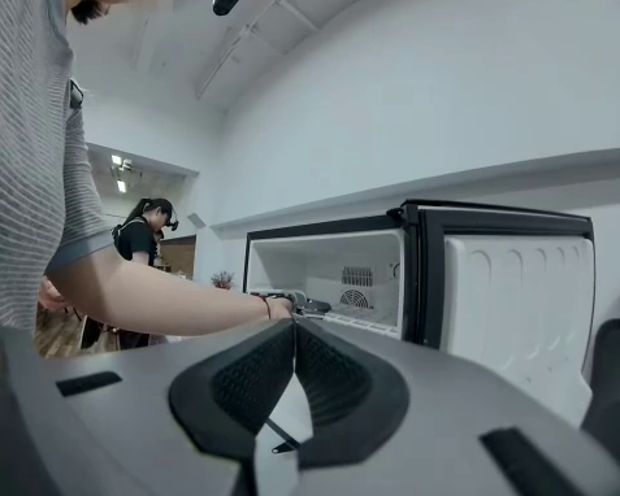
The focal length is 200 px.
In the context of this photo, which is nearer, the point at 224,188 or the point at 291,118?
the point at 291,118

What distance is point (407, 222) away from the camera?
0.670ft

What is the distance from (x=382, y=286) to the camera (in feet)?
1.542

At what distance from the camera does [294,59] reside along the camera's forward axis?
1.342 metres

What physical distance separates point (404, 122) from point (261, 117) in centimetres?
139.3

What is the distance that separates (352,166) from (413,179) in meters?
0.335

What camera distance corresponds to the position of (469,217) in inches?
7.30

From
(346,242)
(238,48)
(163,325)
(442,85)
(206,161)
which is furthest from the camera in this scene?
(206,161)

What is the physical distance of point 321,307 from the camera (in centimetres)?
40.5

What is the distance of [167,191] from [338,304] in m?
5.315

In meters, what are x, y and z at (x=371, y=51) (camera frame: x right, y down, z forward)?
(0.409, -1.190, 0.845)

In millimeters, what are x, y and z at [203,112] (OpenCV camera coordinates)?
(-1418, -1809, 2040)

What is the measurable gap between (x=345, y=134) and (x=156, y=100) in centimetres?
237.3

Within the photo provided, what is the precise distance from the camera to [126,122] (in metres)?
1.357

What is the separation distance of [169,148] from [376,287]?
255.7cm

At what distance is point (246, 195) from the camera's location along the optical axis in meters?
1.652

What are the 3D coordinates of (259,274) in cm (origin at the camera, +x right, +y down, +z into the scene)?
(-13.3, 7.2, 50.9)

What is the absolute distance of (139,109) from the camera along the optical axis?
56.30 inches

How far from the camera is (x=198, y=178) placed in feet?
7.137

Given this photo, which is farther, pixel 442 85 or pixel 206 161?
pixel 206 161

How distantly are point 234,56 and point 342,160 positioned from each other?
1842mm

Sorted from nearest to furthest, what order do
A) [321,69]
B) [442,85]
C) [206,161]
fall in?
[442,85] < [321,69] < [206,161]
